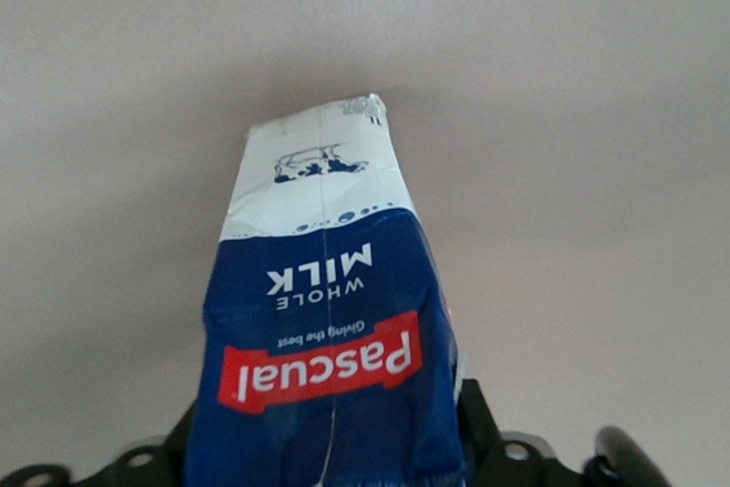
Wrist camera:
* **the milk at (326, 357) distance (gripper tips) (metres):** 0.038
